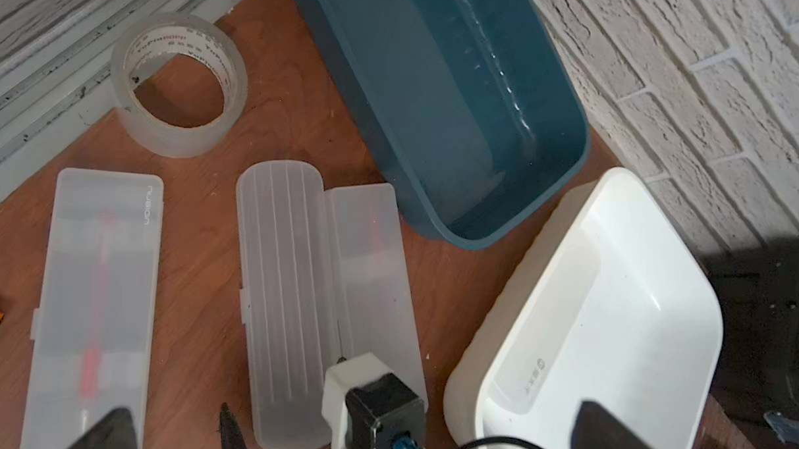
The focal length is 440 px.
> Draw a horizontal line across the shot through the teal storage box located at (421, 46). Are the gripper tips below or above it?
Below
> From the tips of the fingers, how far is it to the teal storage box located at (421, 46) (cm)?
About 44.7 centimeters
